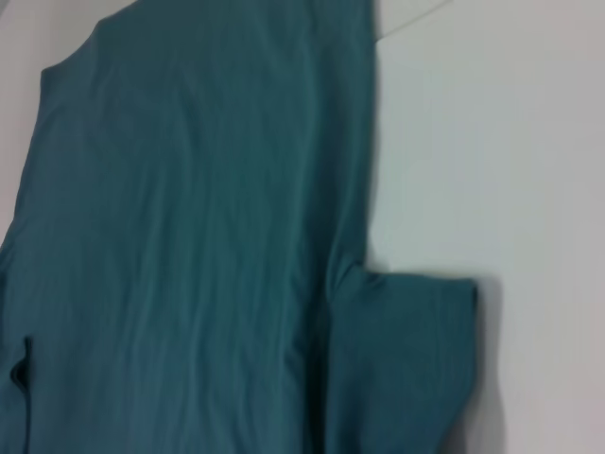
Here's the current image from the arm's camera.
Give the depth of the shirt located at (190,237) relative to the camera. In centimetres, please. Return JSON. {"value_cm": 45.8}
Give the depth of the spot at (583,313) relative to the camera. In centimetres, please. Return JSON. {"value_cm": 25.6}
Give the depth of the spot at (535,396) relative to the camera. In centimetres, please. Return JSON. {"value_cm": 25.6}
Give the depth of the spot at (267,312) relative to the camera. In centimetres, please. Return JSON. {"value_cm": 37.0}
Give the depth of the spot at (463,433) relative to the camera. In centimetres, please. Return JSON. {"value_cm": 27.1}
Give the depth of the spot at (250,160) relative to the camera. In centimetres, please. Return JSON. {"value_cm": 44.5}
